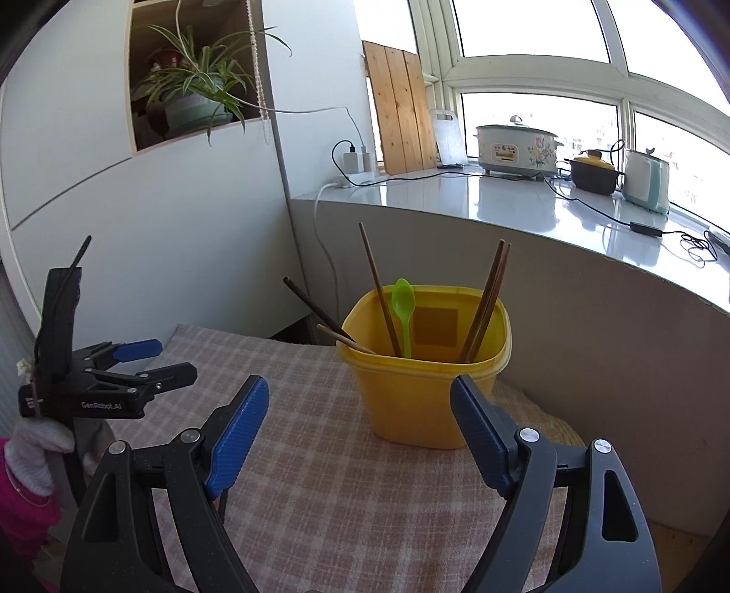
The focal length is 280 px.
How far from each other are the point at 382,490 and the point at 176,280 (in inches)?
20.75

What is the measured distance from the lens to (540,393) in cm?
32.8

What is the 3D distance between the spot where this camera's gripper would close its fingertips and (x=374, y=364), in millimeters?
77

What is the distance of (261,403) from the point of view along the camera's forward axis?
10.0 centimetres

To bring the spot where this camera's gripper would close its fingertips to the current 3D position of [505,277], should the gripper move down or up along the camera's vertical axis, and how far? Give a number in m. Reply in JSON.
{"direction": "up", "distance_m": 0.069}

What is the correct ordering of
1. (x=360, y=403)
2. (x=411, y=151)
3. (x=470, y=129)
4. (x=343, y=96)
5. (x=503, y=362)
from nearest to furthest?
1. (x=503, y=362)
2. (x=360, y=403)
3. (x=343, y=96)
4. (x=411, y=151)
5. (x=470, y=129)

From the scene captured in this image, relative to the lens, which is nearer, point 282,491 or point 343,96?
point 282,491

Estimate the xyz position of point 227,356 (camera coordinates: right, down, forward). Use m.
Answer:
(-0.225, 0.091, 0.437)

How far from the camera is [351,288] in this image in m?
0.569

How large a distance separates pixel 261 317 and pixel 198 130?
46.0 centimetres

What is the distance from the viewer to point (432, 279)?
0.406 m

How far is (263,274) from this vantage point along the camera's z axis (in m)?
0.634

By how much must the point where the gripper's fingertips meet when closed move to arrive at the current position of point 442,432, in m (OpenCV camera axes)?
(0.078, 0.086, 0.110)

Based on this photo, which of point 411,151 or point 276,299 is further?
point 411,151

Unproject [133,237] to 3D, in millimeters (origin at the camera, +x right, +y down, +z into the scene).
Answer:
(-427, -124, 393)

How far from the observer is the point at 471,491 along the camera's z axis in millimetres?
212

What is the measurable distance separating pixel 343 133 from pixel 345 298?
424mm

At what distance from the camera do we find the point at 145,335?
461 millimetres

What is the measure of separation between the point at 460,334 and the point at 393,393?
0.115 metres

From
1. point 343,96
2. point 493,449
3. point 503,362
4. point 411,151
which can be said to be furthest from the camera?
point 411,151

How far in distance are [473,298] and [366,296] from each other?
10.8 centimetres

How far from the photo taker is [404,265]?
1.427ft

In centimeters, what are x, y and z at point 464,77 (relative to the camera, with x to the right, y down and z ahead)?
(39.2, -84.2, 73.7)

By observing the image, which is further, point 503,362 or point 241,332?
point 241,332

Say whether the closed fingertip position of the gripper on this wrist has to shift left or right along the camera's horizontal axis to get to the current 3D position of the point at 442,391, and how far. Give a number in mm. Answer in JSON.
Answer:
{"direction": "right", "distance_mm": 61}

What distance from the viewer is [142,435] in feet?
0.955

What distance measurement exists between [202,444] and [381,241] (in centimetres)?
41.9
